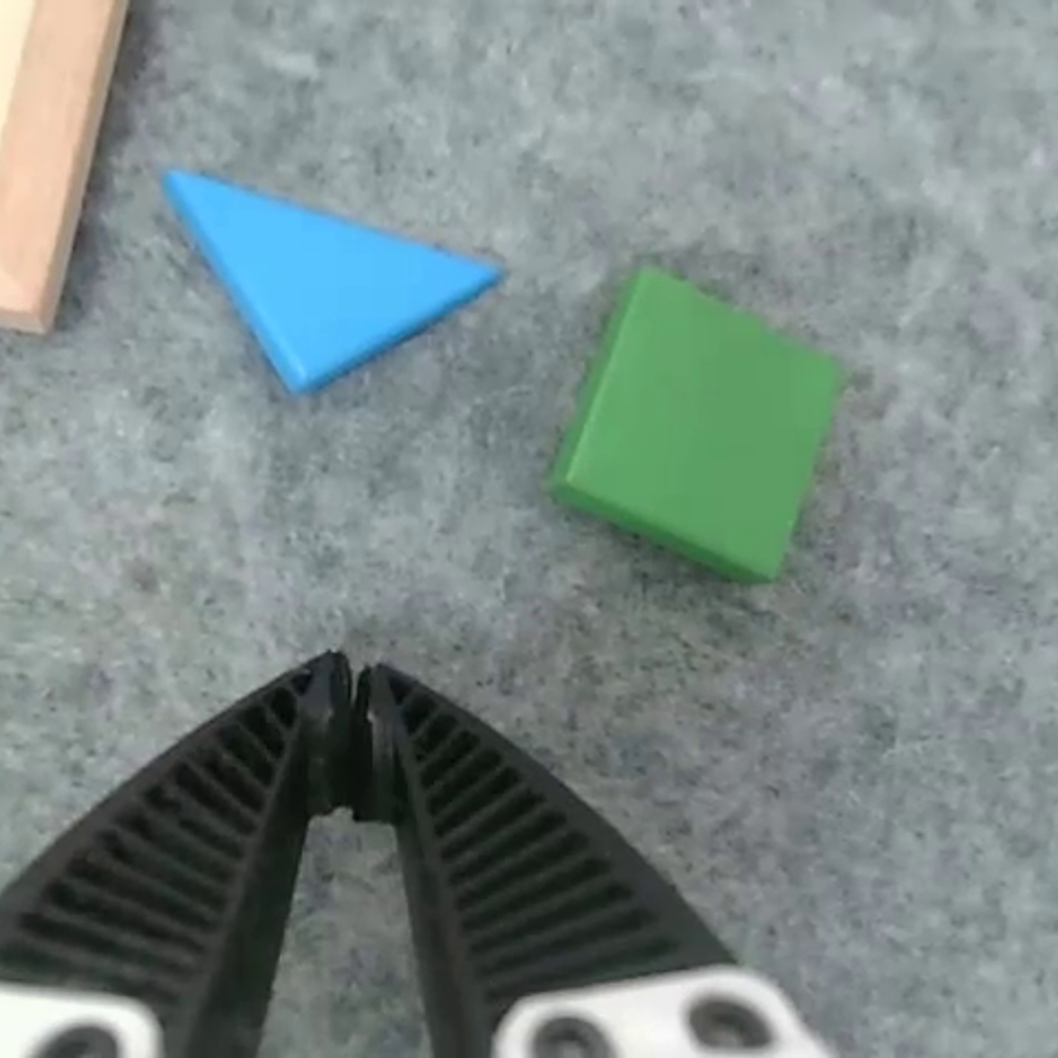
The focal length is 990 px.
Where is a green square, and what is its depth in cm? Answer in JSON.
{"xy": [699, 428], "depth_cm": 14.4}
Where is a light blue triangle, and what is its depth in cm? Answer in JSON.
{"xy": [331, 292], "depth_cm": 13.7}
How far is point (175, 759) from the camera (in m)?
0.104
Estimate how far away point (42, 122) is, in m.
0.132
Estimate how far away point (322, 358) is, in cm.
13.6
